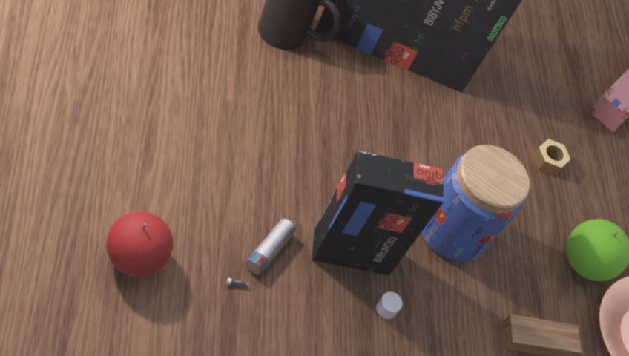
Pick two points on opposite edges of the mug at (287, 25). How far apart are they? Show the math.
Physical size: about 10.9 cm
Endpoints: (258, 25), (340, 25)
Size in pixels = 340 - 258 = 82 px
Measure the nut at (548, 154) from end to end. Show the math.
Physical size: about 3.8 cm
Endpoints: (540, 146), (561, 167)
Size in pixels = sqrt((561 - 540)^2 + (167 - 146)^2) = 30 px
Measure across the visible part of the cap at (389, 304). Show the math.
Physical size: about 2.9 cm
Endpoints: (380, 316), (397, 295)
Size in pixels = sqrt((397 - 380)^2 + (316 - 295)^2) = 27 px
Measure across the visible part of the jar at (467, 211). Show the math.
Physical size: about 14.3 cm
Endpoints: (437, 252), (511, 154)
Size in pixels = sqrt((511 - 437)^2 + (252 - 154)^2) = 123 px
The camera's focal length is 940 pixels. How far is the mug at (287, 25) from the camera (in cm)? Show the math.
Depth = focal length * physical size / size in pixels = 940 * 10.9 / 82 = 125.0 cm
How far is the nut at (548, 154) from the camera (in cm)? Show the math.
Depth = focal length * physical size / size in pixels = 940 * 3.8 / 30 = 119.1 cm
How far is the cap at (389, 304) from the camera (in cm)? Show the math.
Depth = focal length * physical size / size in pixels = 940 * 2.9 / 27 = 101.0 cm
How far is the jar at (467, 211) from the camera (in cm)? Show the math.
Depth = focal length * physical size / size in pixels = 940 * 14.3 / 123 = 109.3 cm
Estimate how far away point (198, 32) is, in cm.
118.7
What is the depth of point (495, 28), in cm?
115.2
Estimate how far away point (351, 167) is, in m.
0.952
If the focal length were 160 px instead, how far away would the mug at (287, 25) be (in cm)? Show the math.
Depth = focal length * physical size / size in pixels = 160 * 10.9 / 82 = 21.3 cm
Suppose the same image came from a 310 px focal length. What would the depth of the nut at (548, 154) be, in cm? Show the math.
Depth = focal length * physical size / size in pixels = 310 * 3.8 / 30 = 39.3 cm
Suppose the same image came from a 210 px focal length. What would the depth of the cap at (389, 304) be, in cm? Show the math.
Depth = focal length * physical size / size in pixels = 210 * 2.9 / 27 = 22.6 cm
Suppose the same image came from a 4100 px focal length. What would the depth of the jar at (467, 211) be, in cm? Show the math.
Depth = focal length * physical size / size in pixels = 4100 * 14.3 / 123 = 476.7 cm
